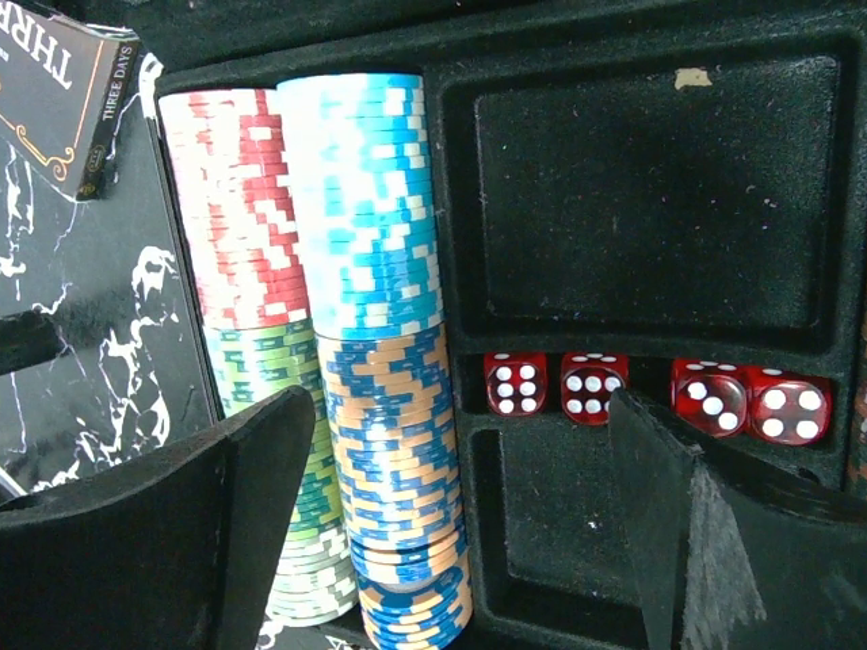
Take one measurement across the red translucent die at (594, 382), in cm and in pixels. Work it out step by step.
Real size ≈ 2.0 cm
Edge pixels: (594, 352), (594, 424)
Size in pixels = 424 − 352 = 72 px
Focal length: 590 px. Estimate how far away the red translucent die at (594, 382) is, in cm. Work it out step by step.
Distance = focal length × real size ÷ size in pixels = 590 × 2.0 ÷ 72 = 16.4 cm
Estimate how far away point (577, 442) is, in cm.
18.6
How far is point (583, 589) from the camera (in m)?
0.201
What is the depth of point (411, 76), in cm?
14.9
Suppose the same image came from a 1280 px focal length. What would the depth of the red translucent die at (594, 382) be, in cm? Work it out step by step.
Distance = focal length × real size ÷ size in pixels = 1280 × 2.0 ÷ 72 = 35.6 cm
